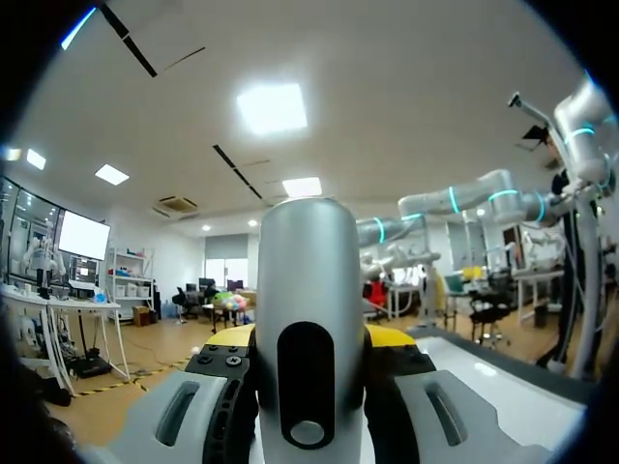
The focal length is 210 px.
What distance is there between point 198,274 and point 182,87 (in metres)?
5.404

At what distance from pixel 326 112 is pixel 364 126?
1.609ft

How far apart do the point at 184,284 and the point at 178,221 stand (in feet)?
5.986

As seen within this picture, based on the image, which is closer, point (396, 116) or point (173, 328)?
point (396, 116)

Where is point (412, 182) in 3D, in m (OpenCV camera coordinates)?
(1.767, -1.029, 3.301)

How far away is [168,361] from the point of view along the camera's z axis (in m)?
1.666

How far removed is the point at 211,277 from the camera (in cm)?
519.0

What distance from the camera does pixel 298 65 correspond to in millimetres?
1256

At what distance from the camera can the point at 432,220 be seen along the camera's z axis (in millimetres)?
5021

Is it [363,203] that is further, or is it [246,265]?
[246,265]

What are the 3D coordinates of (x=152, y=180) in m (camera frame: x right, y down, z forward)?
(-2.694, -0.981, 2.515)

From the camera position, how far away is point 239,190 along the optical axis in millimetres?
3418

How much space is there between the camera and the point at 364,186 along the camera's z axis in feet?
11.546

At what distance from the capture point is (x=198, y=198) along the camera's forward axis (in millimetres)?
3476

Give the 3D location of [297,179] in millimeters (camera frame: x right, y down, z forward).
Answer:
(-276, -970, 3215)

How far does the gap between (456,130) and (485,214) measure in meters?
3.437

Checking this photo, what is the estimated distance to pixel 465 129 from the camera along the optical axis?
1.791 m

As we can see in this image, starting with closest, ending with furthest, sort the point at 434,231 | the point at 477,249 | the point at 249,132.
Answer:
the point at 249,132
the point at 477,249
the point at 434,231

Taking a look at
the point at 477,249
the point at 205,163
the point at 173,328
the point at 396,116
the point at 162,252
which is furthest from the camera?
the point at 162,252

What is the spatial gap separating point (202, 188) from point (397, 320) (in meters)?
4.647

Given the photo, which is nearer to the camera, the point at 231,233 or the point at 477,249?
the point at 477,249

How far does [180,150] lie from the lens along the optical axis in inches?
81.00

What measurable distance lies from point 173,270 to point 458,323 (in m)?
6.528
